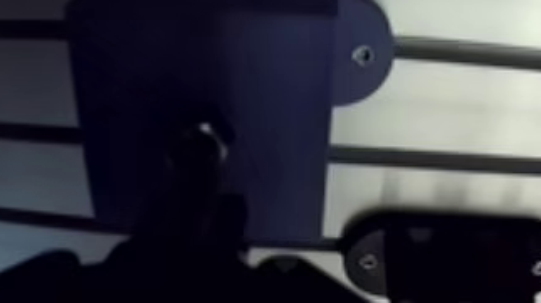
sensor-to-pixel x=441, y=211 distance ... 277 millimeters
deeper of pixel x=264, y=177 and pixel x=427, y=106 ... Pixel x=427, y=106
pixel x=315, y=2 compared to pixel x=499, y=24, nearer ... Pixel x=315, y=2
